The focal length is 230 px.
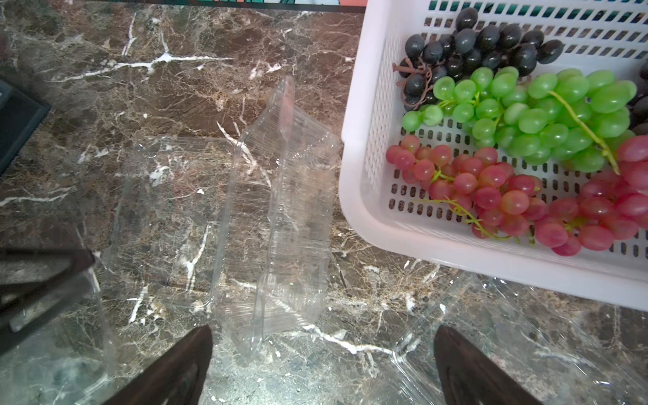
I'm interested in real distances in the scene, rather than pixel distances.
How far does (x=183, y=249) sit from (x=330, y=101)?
0.239 m

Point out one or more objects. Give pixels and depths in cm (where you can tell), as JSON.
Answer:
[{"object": "white basket", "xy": [358, 176], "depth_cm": 15.0}, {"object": "open clear container", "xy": [277, 210]}]

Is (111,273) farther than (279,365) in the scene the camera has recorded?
Yes

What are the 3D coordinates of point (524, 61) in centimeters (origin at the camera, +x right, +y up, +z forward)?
(19.2, 12.9, 21.3)

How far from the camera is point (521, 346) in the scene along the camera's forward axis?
0.210 m

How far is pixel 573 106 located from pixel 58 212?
1.829 feet

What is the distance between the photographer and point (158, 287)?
256mm

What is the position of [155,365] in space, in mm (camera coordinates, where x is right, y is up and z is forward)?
(-52, -46, 71)

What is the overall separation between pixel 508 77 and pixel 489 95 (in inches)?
0.69

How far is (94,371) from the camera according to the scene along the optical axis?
24.5 cm

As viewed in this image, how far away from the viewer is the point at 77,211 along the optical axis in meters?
0.287

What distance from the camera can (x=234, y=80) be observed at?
30.1cm

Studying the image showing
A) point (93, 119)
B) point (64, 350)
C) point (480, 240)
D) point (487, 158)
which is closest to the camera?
point (487, 158)

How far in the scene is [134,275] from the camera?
26.2cm

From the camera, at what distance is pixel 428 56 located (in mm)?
226

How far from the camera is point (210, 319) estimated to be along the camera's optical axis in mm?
243

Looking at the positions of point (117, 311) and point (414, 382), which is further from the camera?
point (117, 311)

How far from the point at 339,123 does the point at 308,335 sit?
0.732 feet
